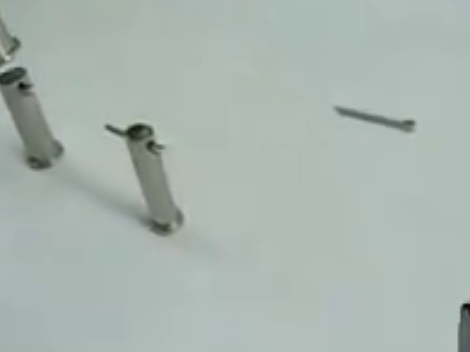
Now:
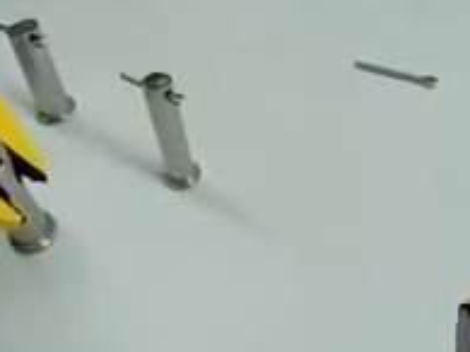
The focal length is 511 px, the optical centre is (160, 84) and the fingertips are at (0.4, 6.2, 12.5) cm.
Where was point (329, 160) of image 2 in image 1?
[310, 202]
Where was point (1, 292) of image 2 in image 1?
out of view
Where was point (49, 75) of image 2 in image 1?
[37, 122]
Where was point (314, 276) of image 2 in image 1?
[296, 314]
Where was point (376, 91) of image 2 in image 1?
[360, 133]
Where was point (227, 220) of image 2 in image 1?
[213, 263]
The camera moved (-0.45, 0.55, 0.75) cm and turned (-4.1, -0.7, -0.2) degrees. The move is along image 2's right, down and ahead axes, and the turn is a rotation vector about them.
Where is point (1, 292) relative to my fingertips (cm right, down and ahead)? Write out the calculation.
In image 1: out of view, so can't triangulate
Depth by eye: about 21.9 cm
Right of the camera: about -7.6 cm
Down from the camera: about 9.9 cm
Offset = (right, down, depth) - fingertips = (-7.6, 9.9, 21.9) - (0.4, 6.2, 12.5) = (-8.0, 3.7, 9.4) cm
Would the fingertips close on that exact spot? no
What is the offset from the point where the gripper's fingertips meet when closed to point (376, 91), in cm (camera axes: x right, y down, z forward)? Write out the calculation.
In image 1: (360, 133)
Lens distortion: too large to triangulate
Depth by eye: about 27.5 cm
Right of the camera: about 12.4 cm
Down from the camera: about 0.4 cm
Offset = (right, down, depth) - fingertips = (12.4, 0.4, 27.5) - (0.4, 6.2, 12.5) = (12.0, -5.8, 15.0) cm
Would the fingertips close on that exact spot? no
